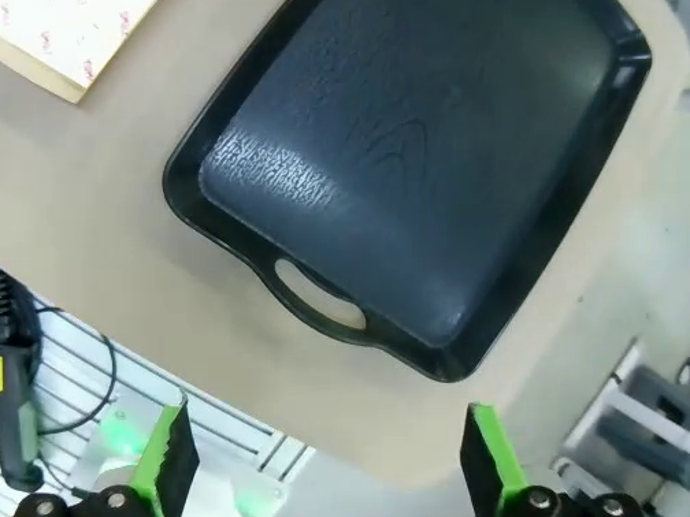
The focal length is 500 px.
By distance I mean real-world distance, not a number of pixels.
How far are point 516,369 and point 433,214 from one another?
0.584ft

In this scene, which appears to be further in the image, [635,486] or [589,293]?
[635,486]

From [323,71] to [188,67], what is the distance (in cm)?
9.6

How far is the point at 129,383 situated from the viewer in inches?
19.21

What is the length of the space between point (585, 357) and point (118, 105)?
180.6cm

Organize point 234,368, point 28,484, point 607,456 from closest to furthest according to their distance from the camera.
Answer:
point 234,368 → point 28,484 → point 607,456

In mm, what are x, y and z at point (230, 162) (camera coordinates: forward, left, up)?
(335, 79, 67)

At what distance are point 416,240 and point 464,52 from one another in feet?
0.510

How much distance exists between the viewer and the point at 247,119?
0.332 meters

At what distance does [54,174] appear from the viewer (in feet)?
1.010

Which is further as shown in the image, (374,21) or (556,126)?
(556,126)

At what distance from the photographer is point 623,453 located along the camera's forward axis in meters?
1.648

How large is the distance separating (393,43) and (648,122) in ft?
0.961

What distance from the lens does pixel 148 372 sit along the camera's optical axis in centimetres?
49.1

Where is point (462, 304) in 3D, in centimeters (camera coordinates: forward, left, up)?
(40.6, -9.8, -3.8)

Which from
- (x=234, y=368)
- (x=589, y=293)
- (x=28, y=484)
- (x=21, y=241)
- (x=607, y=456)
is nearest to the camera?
(x=21, y=241)

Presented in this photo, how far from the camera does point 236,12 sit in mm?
322

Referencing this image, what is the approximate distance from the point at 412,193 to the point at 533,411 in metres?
1.563

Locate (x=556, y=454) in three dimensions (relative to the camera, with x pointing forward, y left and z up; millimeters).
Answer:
(1757, -854, -772)

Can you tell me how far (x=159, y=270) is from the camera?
0.342 m

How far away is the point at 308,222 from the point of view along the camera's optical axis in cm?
35.8

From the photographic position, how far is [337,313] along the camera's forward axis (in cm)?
37.4

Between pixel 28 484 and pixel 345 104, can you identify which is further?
pixel 28 484
